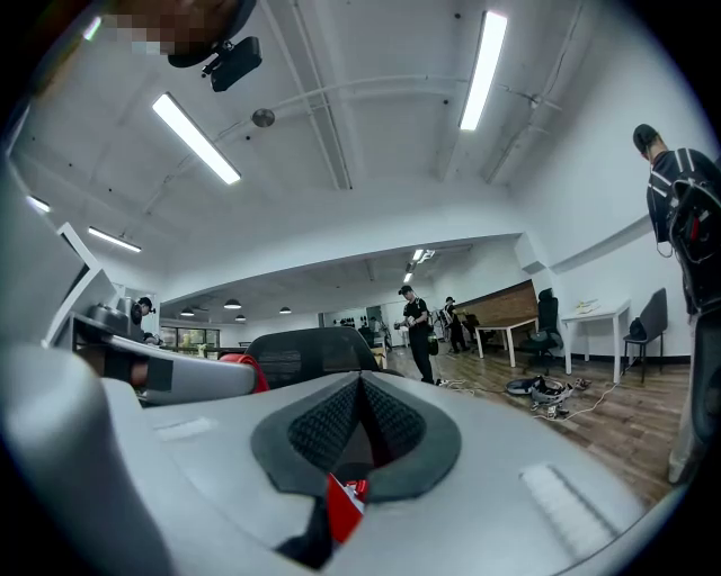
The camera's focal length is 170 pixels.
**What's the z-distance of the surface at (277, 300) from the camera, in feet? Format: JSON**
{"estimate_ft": 17.3}

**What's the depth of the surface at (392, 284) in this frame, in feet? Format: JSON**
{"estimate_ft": 18.4}

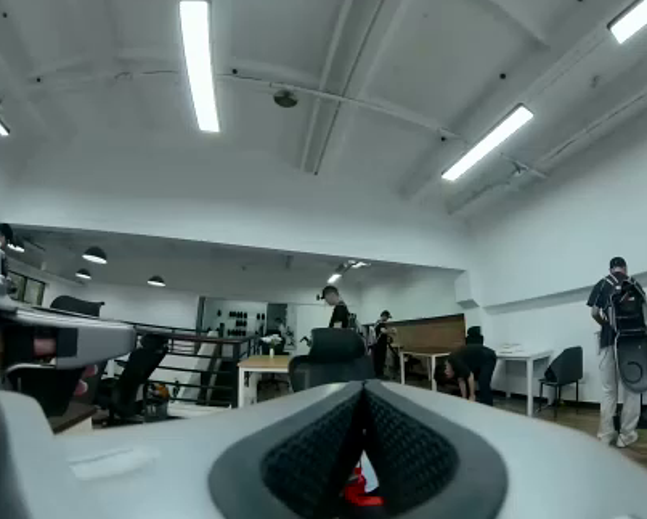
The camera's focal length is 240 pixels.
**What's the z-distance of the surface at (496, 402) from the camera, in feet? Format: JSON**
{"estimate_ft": 8.6}

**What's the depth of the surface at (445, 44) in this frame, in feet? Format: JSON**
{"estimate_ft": 5.3}

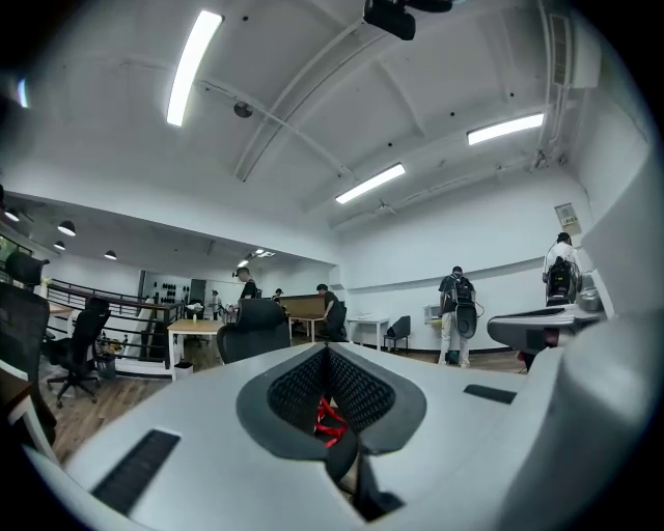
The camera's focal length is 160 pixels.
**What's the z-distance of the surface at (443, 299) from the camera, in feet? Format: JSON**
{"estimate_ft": 6.6}

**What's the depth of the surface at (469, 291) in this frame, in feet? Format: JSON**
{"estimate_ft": 5.6}

